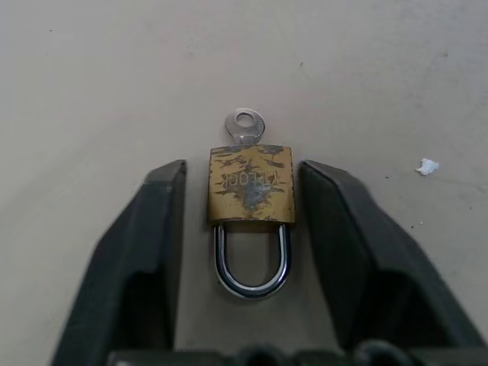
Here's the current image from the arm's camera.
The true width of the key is 1.2 cm.
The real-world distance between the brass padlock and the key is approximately 2.0 cm.
